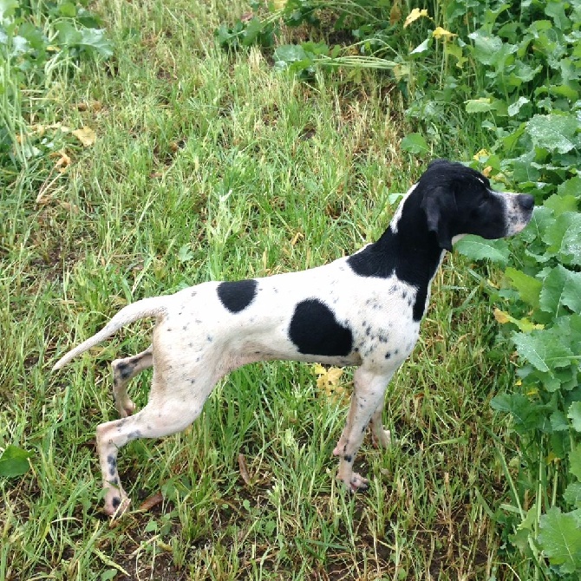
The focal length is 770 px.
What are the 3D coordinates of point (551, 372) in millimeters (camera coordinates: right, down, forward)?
(978, 307, 2869)

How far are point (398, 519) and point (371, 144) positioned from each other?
290cm

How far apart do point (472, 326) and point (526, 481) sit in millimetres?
1114

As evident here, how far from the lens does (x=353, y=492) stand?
3379 millimetres

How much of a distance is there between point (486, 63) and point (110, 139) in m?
2.55

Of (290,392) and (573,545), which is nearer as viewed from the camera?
(573,545)

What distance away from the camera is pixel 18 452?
10.5ft

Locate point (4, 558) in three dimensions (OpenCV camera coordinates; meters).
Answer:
(-1.11, 1.04, 2.98)

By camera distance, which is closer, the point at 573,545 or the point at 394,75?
the point at 573,545

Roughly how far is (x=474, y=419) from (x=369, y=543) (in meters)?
0.80

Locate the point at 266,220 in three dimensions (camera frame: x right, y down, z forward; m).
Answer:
(-0.15, -0.43, 4.73)

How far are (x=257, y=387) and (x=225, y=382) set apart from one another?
0.53ft

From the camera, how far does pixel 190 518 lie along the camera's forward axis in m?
3.20

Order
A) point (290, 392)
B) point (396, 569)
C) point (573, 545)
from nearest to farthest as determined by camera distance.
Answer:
point (573, 545)
point (396, 569)
point (290, 392)

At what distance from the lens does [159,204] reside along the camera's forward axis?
15.8 ft

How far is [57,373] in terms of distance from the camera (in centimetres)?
387

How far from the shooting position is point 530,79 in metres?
4.72

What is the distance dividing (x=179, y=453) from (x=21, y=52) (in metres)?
3.70

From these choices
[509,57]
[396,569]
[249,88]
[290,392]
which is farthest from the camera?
[249,88]

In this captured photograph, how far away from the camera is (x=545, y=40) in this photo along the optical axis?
480cm

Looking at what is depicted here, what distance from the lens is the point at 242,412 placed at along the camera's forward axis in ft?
11.8

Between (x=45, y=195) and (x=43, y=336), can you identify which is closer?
(x=43, y=336)

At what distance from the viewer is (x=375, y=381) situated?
3.16 metres
